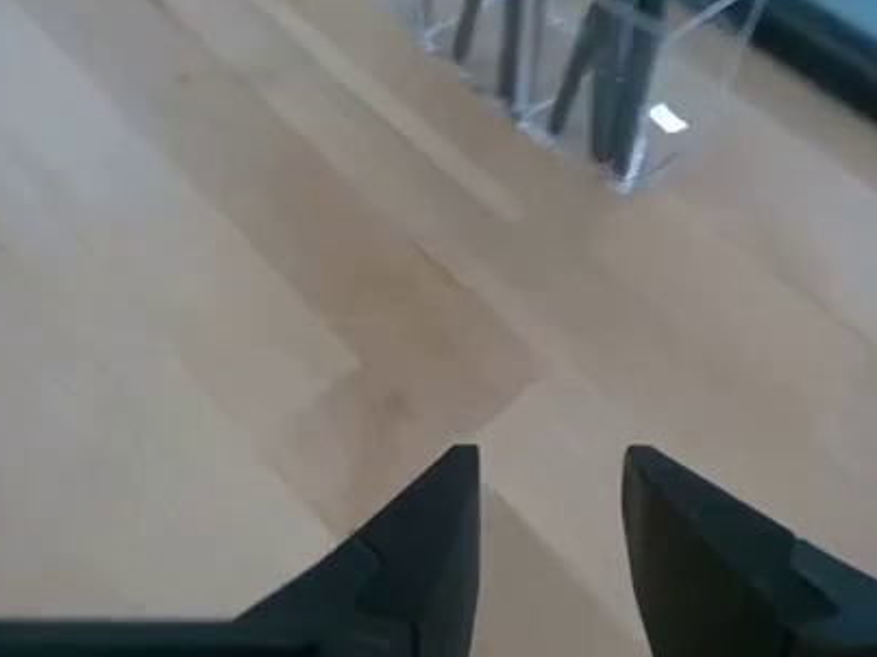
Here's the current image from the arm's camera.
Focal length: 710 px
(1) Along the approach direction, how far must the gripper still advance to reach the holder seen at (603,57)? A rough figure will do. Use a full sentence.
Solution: The forward offset of the holder seen at (603,57) from the gripper's fingertips along the tool axis is 20 centimetres.
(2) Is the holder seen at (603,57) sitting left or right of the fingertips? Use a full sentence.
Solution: In the photo, the holder seen at (603,57) is found to the right of the gripper.
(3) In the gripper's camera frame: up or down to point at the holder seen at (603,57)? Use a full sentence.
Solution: For the jaws to point directly at the holder seen at (603,57), the camera frame direction is up.
